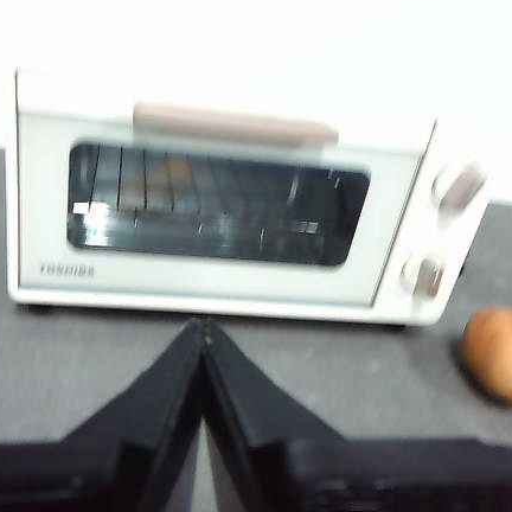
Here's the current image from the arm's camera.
**How much lateral travel brings the tool tip in line with the oven seen at (222, 219)? Use mm.**
About 15 mm to the right, I think.

**Tell me how far into the scene the oven seen at (222, 219) sits, measured from the camera. Use mm.**
411 mm or so.

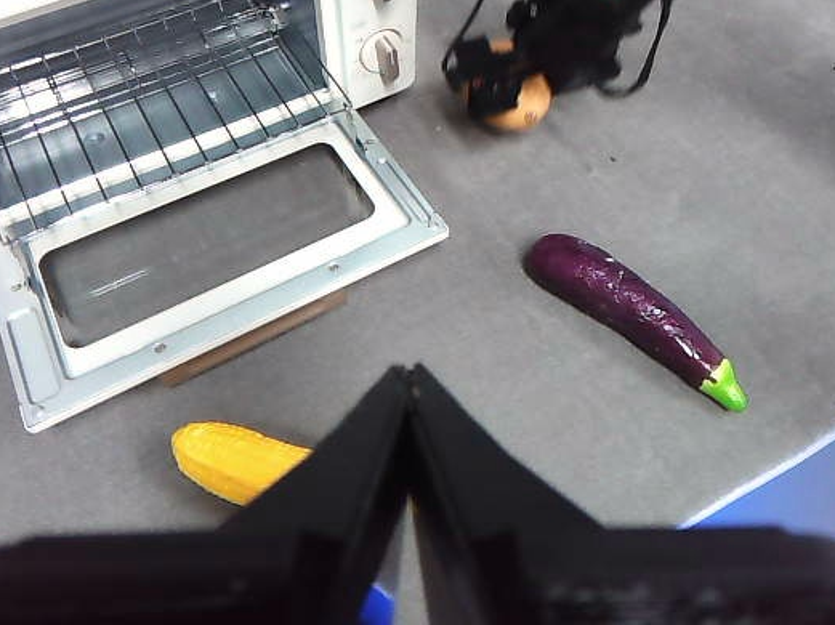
**How much lateral travel brings the tool tip in line with the yellow corn cob? Use mm.**
About 101 mm to the left, I think.

**Tell me how far into the scene the yellow corn cob sits, measured from the camera. Use mm.**
424 mm or so.

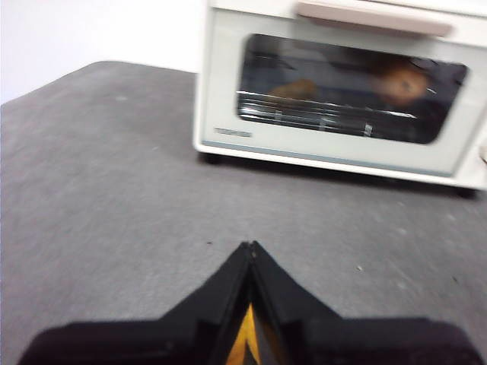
**How much lateral travel brings the tool tip in line with the oven seen at (221, 91)? Use mm.**
About 30 mm to the left, I think.

**Tell me how far into the scene the potato seen at (403, 83) sits, measured from the camera. Use mm.**
345 mm or so.

